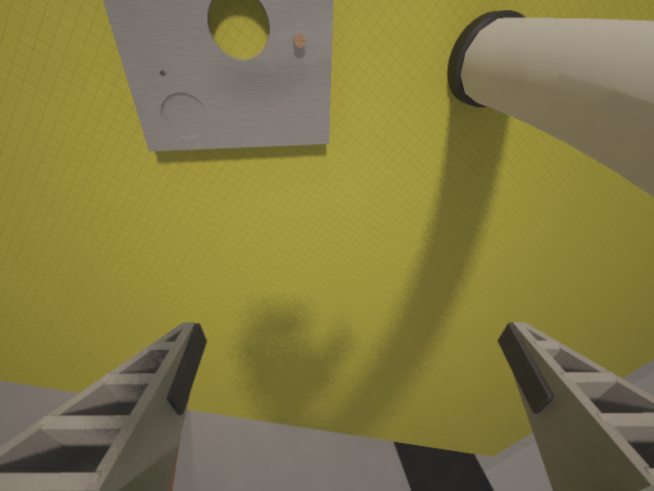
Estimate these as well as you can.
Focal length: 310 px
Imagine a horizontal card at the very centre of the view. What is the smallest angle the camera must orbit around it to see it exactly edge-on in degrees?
53
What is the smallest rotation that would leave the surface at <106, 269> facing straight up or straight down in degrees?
0
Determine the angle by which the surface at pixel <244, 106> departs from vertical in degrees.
90
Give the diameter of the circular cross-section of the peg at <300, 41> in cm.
1.0
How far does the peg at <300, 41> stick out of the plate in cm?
1.0
